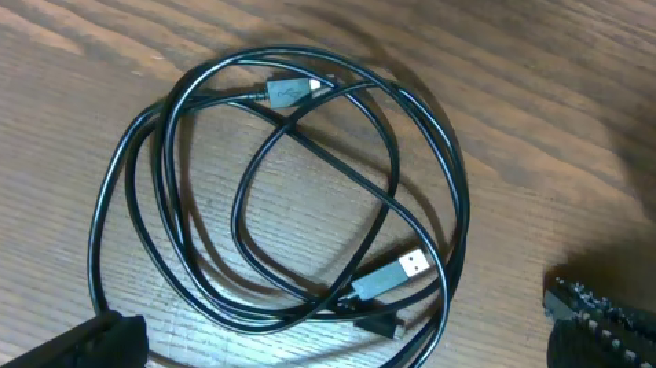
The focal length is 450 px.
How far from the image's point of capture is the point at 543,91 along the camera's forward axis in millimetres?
224

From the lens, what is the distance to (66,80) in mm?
230

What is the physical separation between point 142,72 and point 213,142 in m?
0.050

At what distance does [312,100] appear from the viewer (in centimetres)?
21.8

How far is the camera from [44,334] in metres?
0.240

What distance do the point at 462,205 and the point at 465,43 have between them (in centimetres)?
8.3

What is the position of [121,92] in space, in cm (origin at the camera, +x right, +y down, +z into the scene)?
(-10.4, -4.6, 23.0)

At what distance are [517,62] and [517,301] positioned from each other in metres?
0.126

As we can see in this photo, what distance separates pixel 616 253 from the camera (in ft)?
0.754

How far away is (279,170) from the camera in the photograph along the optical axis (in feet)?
0.757

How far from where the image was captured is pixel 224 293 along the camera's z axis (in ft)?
0.776

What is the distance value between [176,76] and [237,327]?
13.1cm

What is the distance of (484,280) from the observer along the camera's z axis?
233 millimetres

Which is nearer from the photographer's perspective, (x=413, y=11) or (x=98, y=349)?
(x=98, y=349)

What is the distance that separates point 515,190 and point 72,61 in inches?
9.25

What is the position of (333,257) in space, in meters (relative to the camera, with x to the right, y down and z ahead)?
(0.003, 0.038, 0.234)

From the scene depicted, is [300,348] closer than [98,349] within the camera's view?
No

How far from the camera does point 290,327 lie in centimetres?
22.4

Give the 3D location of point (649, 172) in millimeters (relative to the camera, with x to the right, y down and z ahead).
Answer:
(170, -6, 226)

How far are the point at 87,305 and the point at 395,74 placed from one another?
200 millimetres
